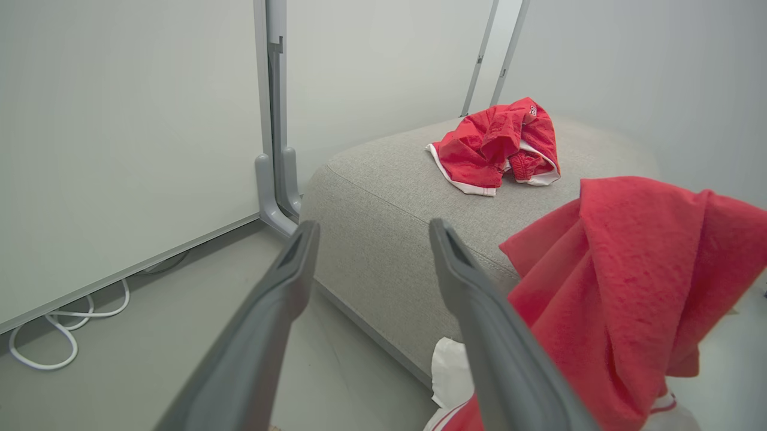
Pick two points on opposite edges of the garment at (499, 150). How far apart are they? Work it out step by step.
Physical size ≈ 17.9 cm
Endpoints: (438, 167), (554, 136)
Apparent size = sqrt((554 - 438)^2 + (167 - 136)^2) = 120 px
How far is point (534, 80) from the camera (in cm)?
126.0
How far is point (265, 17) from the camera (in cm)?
58.8
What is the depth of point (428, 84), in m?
1.14
